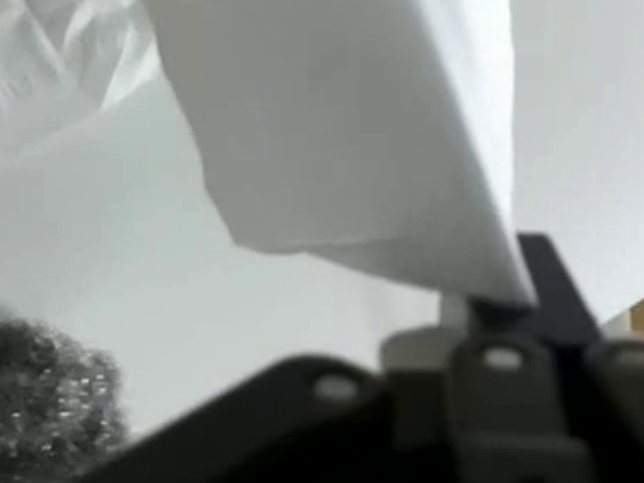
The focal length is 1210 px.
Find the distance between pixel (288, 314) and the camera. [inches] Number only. 21
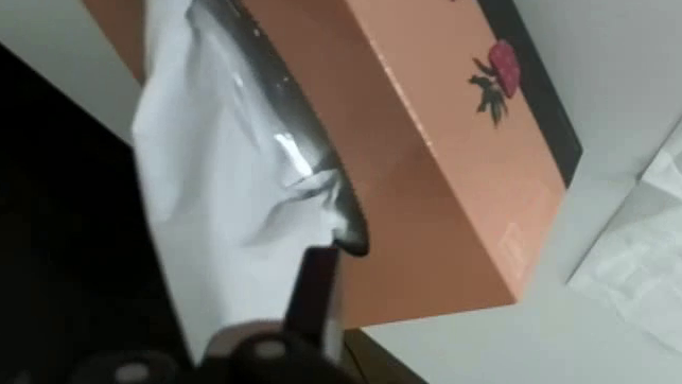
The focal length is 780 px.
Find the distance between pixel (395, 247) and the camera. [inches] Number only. 13
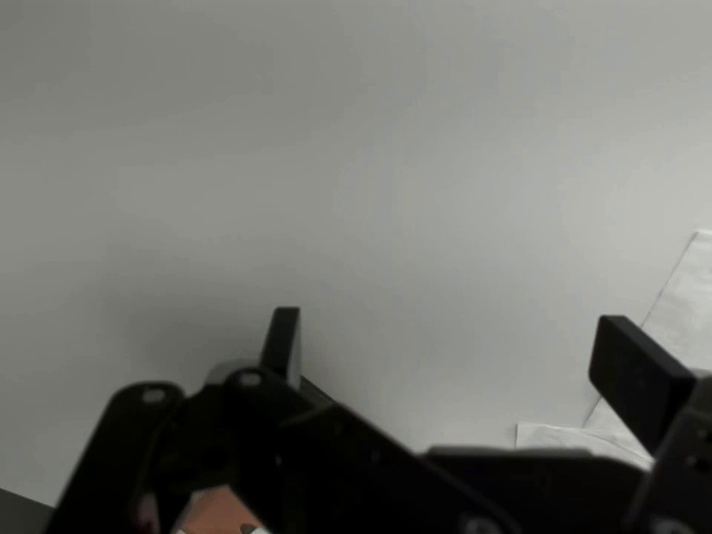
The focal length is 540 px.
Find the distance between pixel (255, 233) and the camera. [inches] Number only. 18
